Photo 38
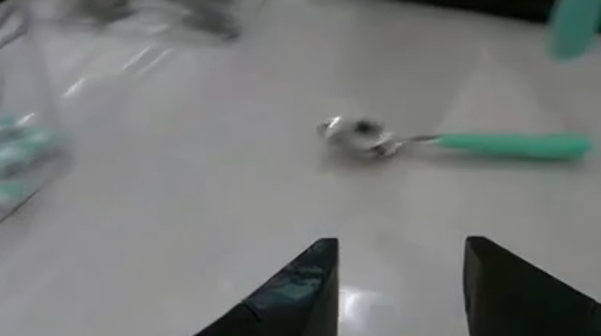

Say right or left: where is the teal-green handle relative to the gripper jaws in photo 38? right
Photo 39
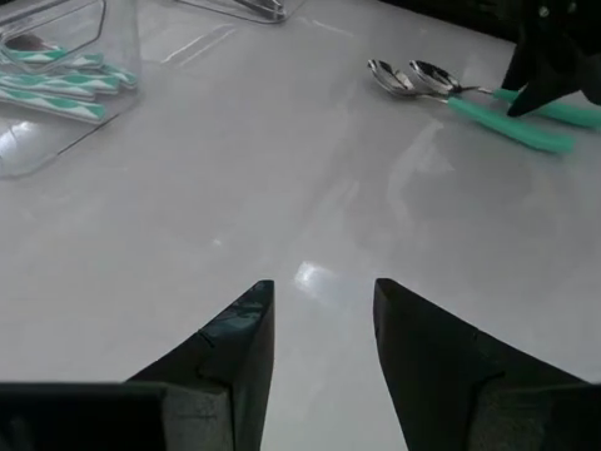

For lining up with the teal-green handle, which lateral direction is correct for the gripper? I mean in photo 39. right
